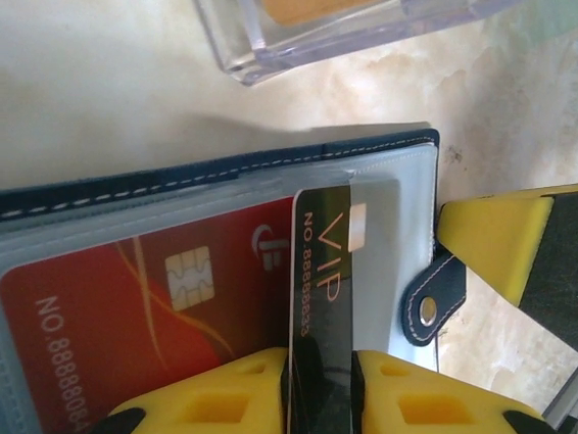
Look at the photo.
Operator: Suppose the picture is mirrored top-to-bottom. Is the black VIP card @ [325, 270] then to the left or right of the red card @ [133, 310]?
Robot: right
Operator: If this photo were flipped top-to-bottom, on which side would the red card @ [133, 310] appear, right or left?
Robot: left
